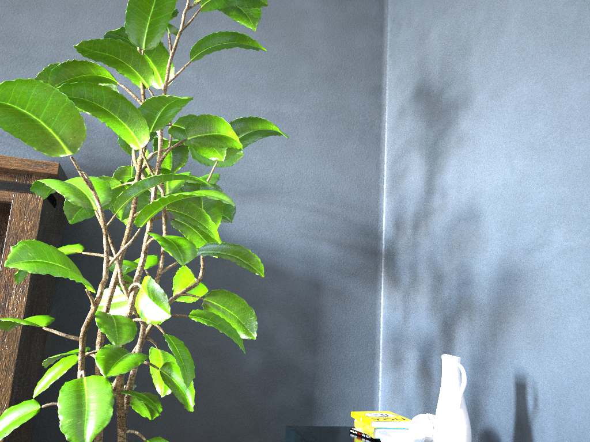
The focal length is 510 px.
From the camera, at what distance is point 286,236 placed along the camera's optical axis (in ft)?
7.39

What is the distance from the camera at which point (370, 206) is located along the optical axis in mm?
2388

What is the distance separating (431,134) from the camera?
2047mm

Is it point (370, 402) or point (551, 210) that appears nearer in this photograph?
point (551, 210)

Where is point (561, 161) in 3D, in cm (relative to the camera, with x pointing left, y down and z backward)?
(-70, -18, -135)

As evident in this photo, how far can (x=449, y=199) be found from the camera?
1862 millimetres

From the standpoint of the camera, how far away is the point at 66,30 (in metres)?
2.16

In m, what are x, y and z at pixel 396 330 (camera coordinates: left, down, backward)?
(-0.43, 0.43, -2.15)

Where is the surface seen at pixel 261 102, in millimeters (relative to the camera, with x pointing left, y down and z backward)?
(152, -580, -2340)

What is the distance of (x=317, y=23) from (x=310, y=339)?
4.97 ft

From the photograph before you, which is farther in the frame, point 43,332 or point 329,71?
point 329,71

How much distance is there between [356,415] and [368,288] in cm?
77

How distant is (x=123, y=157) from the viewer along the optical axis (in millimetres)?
2127

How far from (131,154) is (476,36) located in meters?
1.27

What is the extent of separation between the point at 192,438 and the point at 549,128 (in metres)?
1.66

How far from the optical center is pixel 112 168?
6.91 feet

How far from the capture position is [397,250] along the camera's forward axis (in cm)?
222

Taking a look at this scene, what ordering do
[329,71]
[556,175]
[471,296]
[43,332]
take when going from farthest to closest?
[329,71]
[43,332]
[471,296]
[556,175]

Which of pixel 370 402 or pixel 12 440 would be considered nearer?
pixel 12 440

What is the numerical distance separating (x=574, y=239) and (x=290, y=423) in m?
1.34

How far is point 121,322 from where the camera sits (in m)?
1.14

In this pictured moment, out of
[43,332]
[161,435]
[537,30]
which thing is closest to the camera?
[537,30]

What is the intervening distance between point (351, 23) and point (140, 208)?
158 cm
